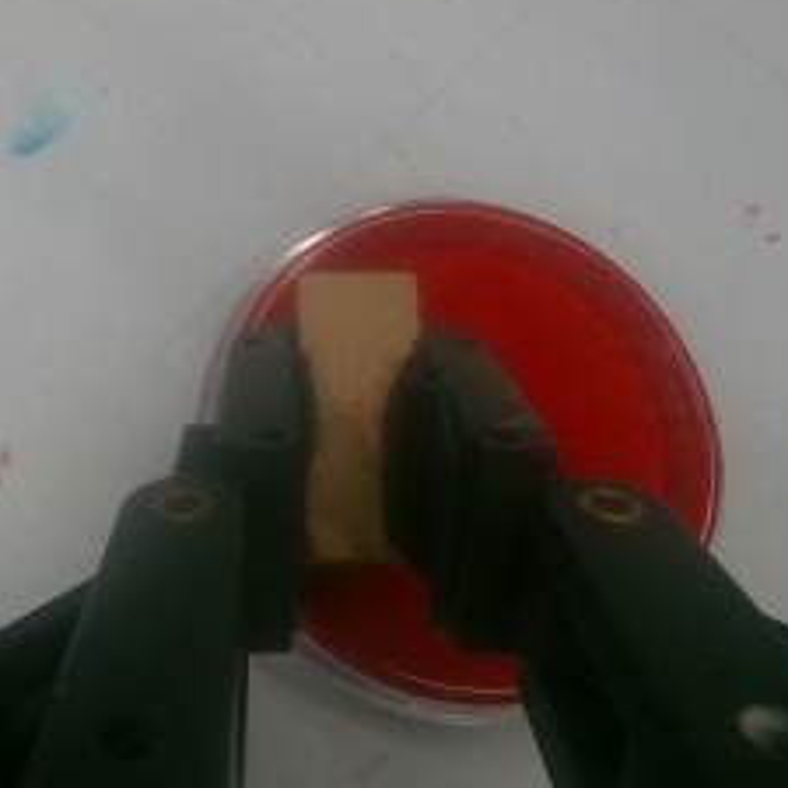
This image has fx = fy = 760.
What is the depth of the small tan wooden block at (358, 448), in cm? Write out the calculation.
Actual size ≈ 3.5 cm
Opposite edges: (358, 274), (358, 562)
Size in the image = 562 - 274 = 288 px
Depth = focal length × actual size / size in the image = 760 × 3.5 / 288 = 9.2 cm
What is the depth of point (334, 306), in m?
0.095
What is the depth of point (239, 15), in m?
0.152
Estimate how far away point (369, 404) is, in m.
0.094
